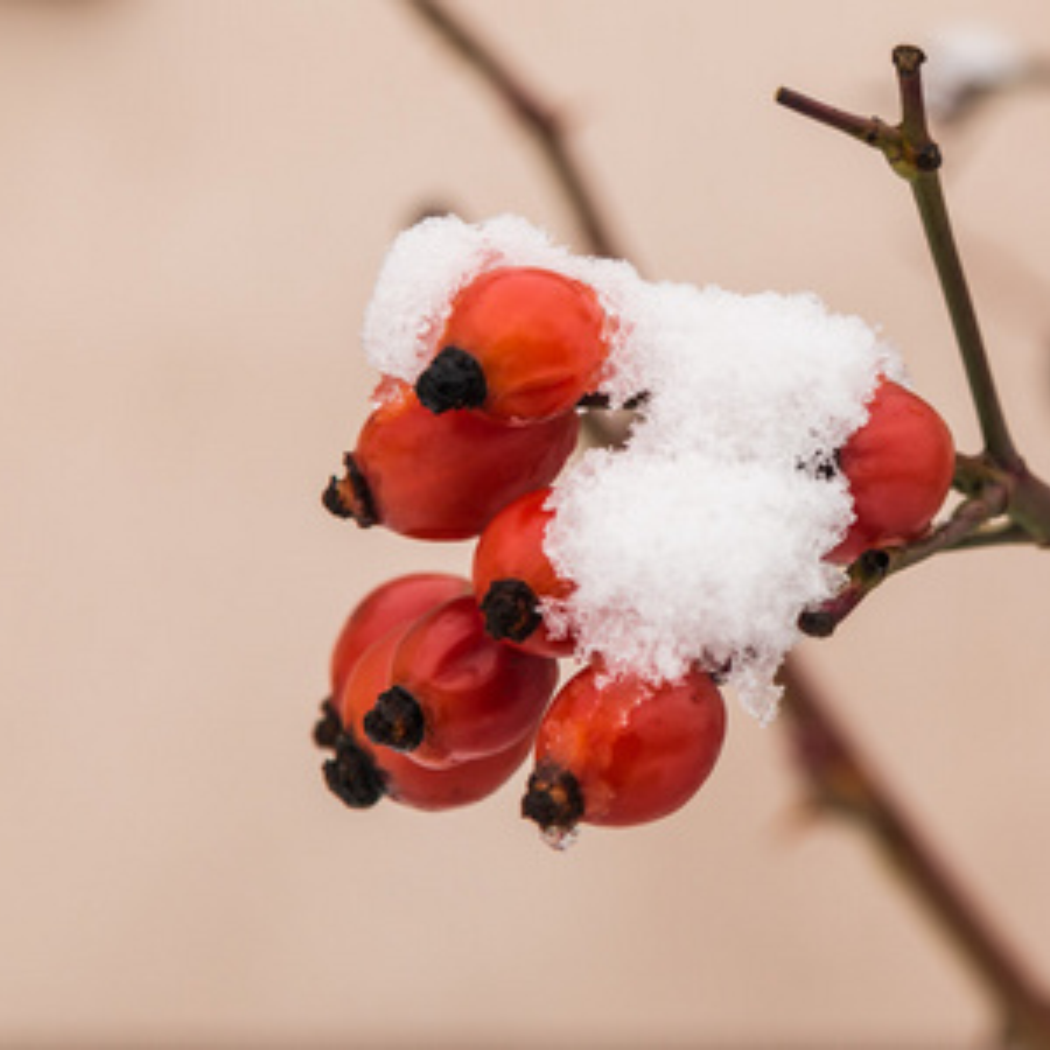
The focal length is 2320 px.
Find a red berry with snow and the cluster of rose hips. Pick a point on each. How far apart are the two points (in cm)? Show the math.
Red berry with snow: pixel (442, 467), depth ≈ 13.5 cm
Cluster of rose hips: pixel (491, 624), depth ≈ 12.6 cm
Gap in the image plane ≈ 1.0 cm
Depth gap = 13.5 − 12.6 = 0.9 cm
Straight-line distance = √(gap in the image plane² + depth gap²) = √(1.0² + 0.9²) = 1.3 cm
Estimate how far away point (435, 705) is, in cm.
13.3
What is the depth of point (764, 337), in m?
0.14
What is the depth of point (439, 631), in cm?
13.4
